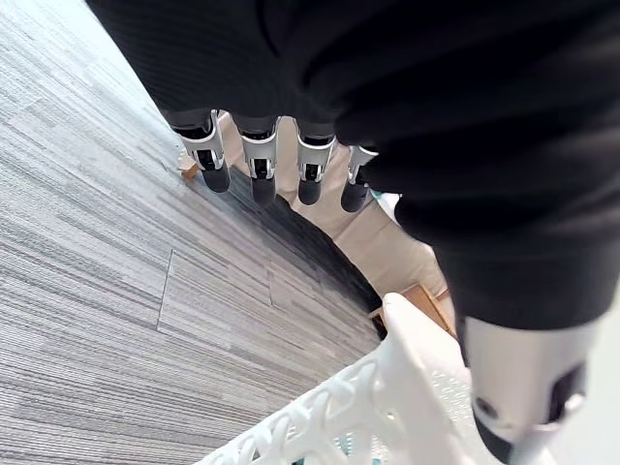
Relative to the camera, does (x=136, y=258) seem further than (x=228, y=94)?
Yes

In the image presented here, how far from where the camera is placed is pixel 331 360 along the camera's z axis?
50.45 inches

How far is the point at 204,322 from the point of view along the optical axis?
2.727ft

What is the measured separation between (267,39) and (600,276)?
0.073 meters

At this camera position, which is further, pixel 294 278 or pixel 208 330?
pixel 294 278

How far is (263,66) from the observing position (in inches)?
2.52

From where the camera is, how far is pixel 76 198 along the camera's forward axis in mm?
742

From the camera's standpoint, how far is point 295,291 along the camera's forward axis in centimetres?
142.5

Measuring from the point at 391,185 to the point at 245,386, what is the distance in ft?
2.877

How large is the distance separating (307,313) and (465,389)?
4.308 ft

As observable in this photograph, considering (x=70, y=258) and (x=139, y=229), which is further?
(x=139, y=229)

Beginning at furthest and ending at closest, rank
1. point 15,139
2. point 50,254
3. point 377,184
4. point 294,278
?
1. point 294,278
2. point 15,139
3. point 50,254
4. point 377,184

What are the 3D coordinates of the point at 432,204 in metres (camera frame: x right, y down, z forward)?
(0.023, -0.007, 0.057)

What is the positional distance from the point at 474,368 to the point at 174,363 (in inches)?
29.73

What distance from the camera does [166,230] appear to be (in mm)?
938

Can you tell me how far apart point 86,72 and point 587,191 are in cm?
158.3

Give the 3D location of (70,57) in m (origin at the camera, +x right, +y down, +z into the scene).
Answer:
(-0.947, -0.711, 1.106)

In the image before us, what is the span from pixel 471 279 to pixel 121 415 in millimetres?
682

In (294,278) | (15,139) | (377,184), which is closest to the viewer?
(377,184)

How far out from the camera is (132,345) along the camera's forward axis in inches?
24.61

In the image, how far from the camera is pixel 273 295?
4.013ft

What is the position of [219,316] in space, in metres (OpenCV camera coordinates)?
(-0.297, 0.224, 0.889)

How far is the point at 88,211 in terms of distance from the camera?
747 millimetres
